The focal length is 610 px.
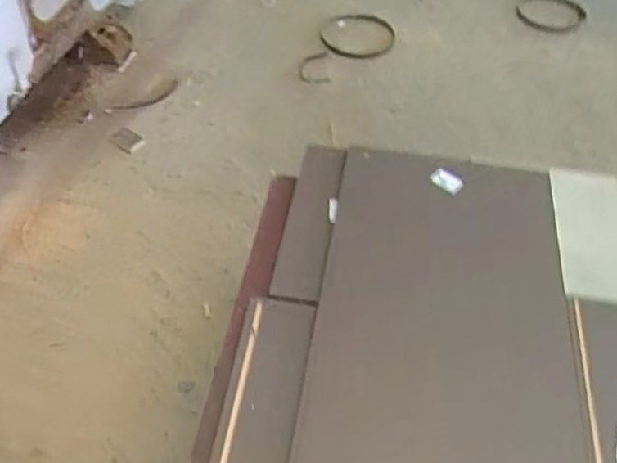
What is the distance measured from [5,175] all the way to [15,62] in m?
0.397

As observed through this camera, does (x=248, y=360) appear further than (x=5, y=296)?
No

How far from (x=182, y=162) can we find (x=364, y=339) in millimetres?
922

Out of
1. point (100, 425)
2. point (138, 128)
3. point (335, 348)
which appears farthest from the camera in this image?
point (138, 128)

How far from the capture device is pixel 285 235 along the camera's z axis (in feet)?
4.111

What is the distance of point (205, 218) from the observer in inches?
64.76

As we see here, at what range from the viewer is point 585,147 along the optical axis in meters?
1.876

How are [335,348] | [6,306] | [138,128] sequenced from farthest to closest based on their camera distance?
[138,128] > [6,306] > [335,348]

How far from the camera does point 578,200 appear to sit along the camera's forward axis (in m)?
1.334

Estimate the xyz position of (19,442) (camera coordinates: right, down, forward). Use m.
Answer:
(-0.592, 0.433, 1.259)

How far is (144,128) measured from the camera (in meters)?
1.837

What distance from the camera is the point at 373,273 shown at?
134.8 centimetres

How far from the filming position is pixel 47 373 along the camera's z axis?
1340 millimetres

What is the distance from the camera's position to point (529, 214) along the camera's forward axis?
4.335 ft

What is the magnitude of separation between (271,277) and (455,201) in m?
0.453

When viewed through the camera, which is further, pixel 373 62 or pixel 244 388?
pixel 373 62

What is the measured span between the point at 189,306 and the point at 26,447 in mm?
442

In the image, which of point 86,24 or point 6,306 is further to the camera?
point 86,24

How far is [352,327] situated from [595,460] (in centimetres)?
43.9

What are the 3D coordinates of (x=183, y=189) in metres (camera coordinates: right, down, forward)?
(-0.351, -0.118, 1.729)

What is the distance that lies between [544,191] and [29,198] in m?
1.280

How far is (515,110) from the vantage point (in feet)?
6.510

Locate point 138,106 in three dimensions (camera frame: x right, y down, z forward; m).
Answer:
(-0.537, -0.395, 1.945)
